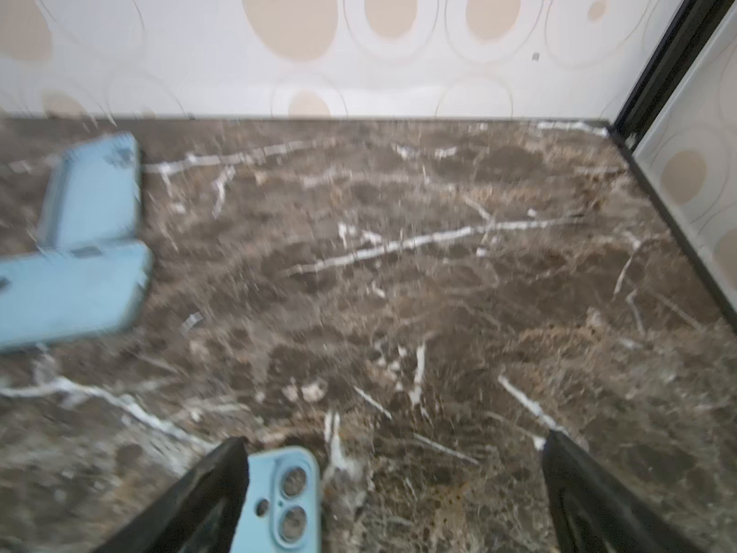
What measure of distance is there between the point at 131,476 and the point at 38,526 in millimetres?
45

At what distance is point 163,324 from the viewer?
0.245m

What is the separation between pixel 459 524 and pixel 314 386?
0.363 feet

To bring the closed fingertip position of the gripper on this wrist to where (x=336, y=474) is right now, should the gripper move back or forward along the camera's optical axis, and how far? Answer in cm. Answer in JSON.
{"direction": "forward", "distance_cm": 8.6}

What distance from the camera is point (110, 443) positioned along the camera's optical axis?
0.202 metres

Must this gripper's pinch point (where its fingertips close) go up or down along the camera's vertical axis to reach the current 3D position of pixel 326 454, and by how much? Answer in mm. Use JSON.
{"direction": "down", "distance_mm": 49}

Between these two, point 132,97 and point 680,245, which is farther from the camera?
point 132,97

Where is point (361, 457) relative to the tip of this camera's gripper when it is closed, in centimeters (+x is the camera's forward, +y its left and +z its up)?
(8.9, 1.1, -5.0)

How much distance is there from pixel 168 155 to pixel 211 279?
0.616ft

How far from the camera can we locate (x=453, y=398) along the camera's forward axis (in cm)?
19.6

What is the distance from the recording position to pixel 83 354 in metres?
0.237

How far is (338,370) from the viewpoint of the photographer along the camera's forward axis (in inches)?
8.39

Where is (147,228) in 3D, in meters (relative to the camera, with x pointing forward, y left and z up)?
(0.302, 0.201, 0.041)

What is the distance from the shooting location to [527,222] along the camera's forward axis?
273 mm

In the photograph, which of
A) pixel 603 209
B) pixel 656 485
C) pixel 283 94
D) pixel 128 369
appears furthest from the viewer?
pixel 283 94

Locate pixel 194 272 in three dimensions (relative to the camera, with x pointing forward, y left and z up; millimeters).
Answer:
(270, 142, 3)

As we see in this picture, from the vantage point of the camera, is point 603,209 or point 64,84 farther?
point 64,84

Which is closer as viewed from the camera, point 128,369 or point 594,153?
point 128,369

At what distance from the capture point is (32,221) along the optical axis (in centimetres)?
31.8

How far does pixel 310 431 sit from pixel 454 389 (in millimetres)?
94

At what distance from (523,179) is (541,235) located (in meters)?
0.073

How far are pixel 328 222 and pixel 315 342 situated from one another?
0.111m

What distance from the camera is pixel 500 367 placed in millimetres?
204

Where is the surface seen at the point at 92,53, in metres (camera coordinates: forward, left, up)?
(0.405, 0.332, 0.253)

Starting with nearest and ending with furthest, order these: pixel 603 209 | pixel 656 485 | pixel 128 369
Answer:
pixel 656 485 < pixel 128 369 < pixel 603 209

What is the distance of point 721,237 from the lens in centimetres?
27.7

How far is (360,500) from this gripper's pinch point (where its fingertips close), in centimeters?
10.2
